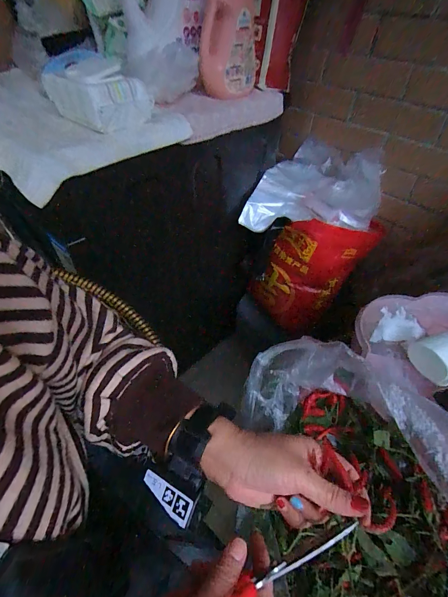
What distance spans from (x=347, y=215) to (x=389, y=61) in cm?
30.8

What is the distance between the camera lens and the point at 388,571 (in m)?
0.27

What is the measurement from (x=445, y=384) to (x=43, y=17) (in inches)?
44.41

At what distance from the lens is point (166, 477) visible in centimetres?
28.1

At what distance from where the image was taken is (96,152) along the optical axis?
0.43 m

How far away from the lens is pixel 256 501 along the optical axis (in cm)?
27.2

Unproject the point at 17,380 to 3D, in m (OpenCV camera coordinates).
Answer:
(-0.131, 0.053, 0.187)

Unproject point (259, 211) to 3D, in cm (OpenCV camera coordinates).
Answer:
(9.2, -22.8, 76.4)

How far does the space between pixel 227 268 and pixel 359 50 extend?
0.54 m

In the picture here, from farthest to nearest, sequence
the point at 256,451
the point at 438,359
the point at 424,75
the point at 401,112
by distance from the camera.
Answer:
the point at 401,112
the point at 424,75
the point at 438,359
the point at 256,451

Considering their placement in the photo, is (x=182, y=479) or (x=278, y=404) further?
(x=278, y=404)

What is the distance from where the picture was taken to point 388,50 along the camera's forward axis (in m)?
0.59

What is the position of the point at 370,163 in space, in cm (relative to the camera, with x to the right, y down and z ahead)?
(36.2, -33.4, 72.5)

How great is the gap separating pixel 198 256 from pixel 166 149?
34.8 cm

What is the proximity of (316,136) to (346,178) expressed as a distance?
175mm

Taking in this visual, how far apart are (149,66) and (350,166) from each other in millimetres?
517

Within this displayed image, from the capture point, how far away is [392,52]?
590 millimetres

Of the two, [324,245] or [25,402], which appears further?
[324,245]

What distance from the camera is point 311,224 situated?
0.70m

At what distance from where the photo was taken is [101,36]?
626 millimetres

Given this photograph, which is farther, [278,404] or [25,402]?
[278,404]

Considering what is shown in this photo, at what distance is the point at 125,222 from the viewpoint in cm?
51.7

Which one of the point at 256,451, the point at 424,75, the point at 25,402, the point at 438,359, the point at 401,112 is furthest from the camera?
the point at 401,112
